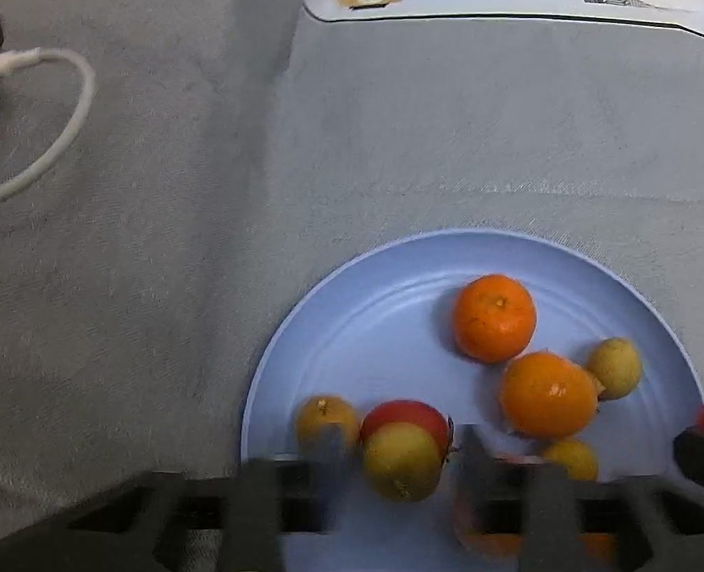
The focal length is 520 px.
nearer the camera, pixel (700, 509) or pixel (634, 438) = pixel (700, 509)
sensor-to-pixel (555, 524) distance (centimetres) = 7.1
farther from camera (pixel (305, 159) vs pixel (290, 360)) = pixel (305, 159)
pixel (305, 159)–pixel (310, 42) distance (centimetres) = 13.6
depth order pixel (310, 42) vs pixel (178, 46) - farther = pixel (310, 42)
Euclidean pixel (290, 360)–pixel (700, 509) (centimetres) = 17.2
